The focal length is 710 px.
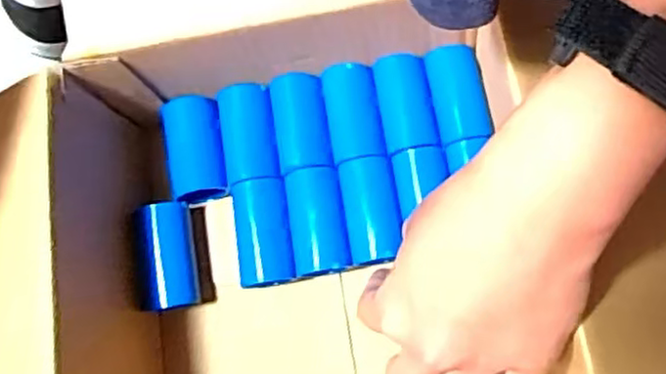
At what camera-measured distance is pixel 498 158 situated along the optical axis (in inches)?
9.78

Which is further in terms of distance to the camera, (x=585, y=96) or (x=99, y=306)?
(x=99, y=306)

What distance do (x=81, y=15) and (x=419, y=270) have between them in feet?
0.630

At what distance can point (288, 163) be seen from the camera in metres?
0.383

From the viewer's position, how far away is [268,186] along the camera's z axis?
0.381 m

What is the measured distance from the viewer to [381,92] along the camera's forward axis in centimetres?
38.5

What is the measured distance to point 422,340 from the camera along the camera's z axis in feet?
0.929

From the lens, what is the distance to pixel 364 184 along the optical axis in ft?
1.236

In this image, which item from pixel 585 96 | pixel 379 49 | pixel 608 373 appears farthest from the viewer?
pixel 379 49

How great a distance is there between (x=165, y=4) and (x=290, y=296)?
0.546 feet

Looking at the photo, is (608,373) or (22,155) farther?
(22,155)

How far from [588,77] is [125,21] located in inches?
8.25

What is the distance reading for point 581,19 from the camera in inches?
9.02

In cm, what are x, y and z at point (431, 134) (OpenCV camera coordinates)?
(5.3, -2.9, 37.7)

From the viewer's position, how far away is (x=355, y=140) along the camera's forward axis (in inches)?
15.03

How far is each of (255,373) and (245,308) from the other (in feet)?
0.111

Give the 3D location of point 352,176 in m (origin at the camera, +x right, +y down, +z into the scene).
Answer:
(0.011, -0.006, 0.378)

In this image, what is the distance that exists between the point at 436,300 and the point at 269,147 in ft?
0.491

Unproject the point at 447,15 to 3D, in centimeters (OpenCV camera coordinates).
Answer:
(4.0, -6.0, 24.0)

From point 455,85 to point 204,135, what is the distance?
13.8 cm

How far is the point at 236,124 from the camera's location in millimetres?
391

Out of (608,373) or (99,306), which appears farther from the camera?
(99,306)

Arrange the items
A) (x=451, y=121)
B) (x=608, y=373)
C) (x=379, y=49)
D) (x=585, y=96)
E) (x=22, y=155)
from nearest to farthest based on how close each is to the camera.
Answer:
(x=585, y=96), (x=608, y=373), (x=22, y=155), (x=451, y=121), (x=379, y=49)
